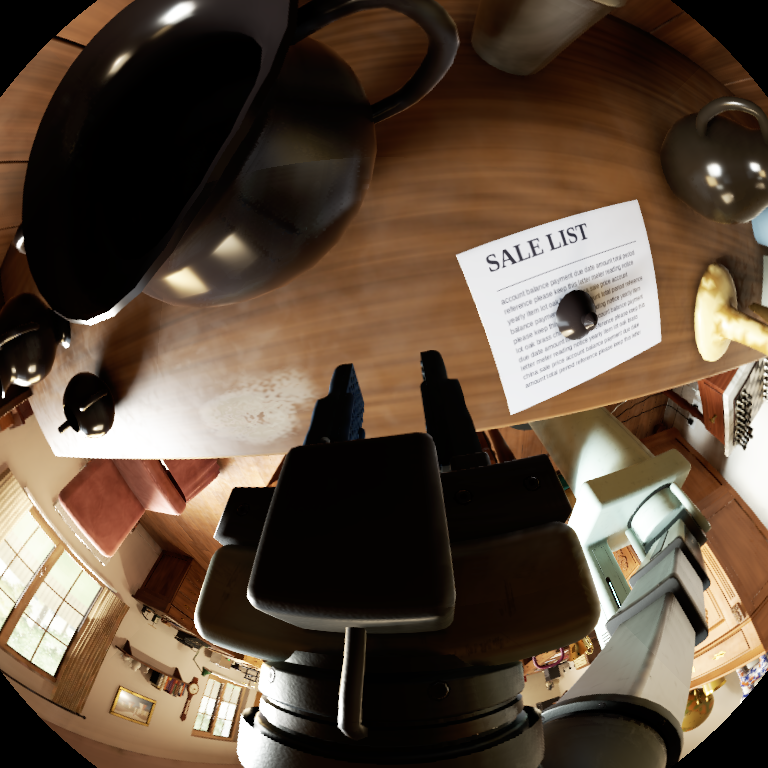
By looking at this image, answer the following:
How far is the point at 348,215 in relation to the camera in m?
0.111

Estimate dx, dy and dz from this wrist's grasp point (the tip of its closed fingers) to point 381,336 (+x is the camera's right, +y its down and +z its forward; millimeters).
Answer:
(-6, -35, 68)

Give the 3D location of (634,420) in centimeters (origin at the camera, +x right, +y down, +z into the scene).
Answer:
(158.1, 23.0, 133.0)

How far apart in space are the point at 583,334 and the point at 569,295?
0.117 ft

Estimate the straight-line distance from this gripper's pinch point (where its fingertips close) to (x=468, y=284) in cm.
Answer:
10.6

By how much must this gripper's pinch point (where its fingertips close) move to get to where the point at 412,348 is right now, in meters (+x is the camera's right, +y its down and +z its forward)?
(0.019, -0.026, 0.071)

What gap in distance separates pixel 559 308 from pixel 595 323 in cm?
3.4

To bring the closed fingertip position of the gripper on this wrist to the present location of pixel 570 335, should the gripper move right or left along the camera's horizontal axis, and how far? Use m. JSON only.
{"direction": "right", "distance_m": 0.154}

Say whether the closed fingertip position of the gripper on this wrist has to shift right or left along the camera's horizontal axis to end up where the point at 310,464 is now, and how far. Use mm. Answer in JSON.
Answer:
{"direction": "left", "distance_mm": 18}

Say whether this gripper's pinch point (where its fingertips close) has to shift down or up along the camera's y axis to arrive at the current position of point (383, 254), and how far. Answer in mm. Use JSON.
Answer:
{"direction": "up", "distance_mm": 93}

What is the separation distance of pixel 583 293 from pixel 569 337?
40 mm

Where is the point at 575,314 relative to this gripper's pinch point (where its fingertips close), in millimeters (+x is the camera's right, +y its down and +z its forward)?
(150, -53, 34)

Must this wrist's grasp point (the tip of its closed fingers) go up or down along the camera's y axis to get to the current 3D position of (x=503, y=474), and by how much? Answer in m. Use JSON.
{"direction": "down", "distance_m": 0.026}

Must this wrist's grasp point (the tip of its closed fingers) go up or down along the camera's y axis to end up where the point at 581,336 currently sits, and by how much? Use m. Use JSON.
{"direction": "up", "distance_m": 0.038}

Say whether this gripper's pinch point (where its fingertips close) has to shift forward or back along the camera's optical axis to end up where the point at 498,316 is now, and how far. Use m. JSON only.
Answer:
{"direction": "forward", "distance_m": 0.055}

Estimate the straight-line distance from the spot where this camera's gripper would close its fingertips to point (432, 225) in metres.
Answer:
0.122

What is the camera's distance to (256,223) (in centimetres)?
8.0

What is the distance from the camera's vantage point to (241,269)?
0.093m

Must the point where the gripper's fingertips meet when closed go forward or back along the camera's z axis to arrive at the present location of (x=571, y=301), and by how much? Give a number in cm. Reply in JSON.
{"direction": "forward", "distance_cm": 3.5}

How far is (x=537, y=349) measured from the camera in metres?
0.222
